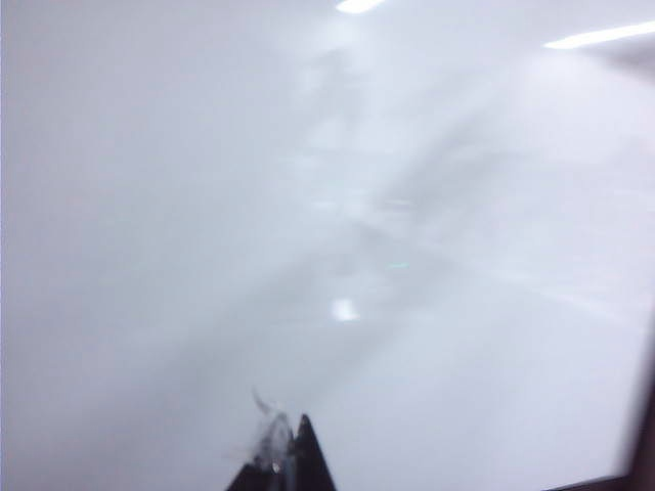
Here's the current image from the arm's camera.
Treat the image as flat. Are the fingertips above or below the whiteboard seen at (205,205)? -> below
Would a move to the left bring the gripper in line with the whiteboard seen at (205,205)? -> yes
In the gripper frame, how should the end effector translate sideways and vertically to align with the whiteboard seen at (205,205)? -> left 116 mm, then down 97 mm
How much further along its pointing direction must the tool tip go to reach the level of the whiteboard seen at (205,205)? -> 332 mm
